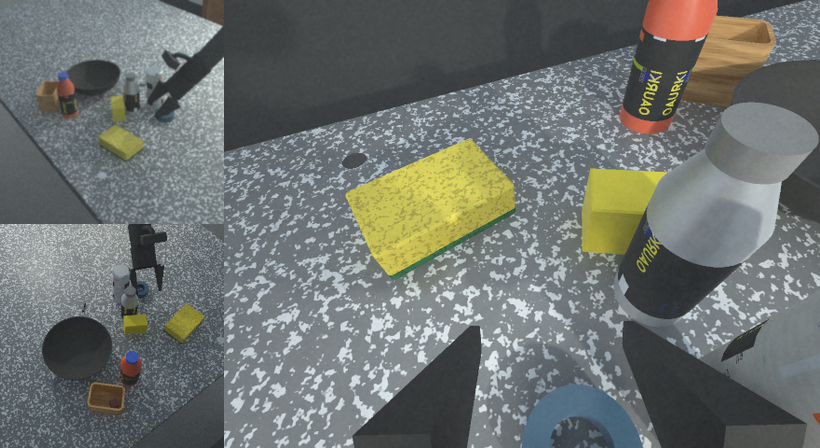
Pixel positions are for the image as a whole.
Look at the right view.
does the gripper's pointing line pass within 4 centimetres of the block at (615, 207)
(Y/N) N
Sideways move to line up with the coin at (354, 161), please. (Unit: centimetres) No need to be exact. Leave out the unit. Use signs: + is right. -18
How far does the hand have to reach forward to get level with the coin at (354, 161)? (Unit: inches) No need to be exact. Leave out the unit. 7
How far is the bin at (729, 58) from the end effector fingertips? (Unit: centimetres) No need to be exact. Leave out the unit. 33
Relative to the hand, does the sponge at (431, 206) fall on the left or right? left
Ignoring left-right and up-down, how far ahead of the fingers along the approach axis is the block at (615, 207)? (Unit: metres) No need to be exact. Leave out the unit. 0.05
